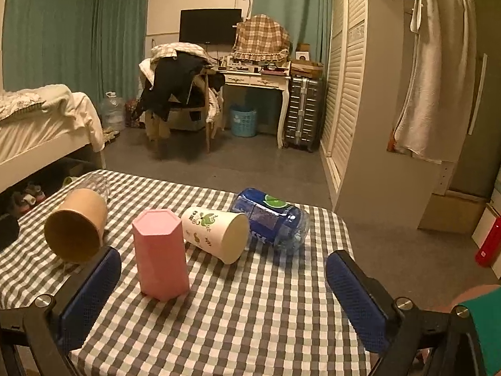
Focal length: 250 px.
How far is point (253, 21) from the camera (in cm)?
227.1
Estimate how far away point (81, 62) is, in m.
2.833
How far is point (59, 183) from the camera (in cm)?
145.1
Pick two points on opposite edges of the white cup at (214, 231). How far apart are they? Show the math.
Physical span ≈ 5.8 cm
Edge pixels: (211, 254), (217, 210)
Span in the image = √((217 - 211)² + (254 - 210)²) = 44 px
